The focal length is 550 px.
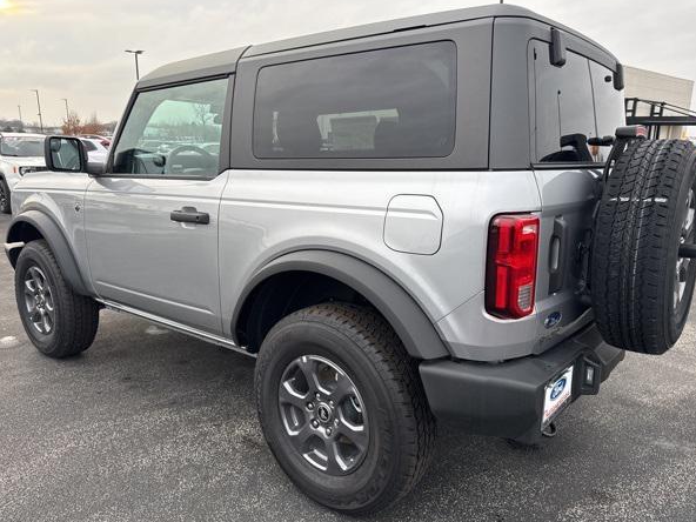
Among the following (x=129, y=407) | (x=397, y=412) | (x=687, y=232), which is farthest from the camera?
(x=129, y=407)

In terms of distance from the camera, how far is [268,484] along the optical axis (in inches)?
99.8

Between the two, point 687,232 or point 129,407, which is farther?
point 129,407

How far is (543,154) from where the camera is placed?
80.8 inches

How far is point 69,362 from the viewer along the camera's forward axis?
3.98m

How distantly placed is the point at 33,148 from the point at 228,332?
39.6 ft

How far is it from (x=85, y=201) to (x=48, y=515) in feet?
6.24

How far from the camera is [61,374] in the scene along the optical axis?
3.77 metres

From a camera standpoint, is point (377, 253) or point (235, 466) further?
point (235, 466)

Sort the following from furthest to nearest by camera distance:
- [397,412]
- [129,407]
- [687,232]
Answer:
[129,407]
[687,232]
[397,412]

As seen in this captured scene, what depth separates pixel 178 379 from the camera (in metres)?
3.70

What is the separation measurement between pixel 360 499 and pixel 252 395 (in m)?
1.40

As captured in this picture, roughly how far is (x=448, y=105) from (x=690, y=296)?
5.32 ft

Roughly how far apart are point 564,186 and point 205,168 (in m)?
1.77

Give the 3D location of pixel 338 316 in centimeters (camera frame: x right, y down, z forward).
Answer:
(-4, 23, 223)

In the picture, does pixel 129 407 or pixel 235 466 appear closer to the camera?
pixel 235 466

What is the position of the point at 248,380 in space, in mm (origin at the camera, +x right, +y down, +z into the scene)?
(-665, 800, 3670)

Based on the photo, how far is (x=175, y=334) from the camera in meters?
4.60

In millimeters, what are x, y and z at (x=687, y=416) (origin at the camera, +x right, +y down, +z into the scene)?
(1973, 906, 3144)

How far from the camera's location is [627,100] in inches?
129

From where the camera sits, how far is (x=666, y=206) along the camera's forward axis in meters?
1.93

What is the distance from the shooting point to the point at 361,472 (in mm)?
2205

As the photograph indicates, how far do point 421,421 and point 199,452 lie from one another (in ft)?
4.32
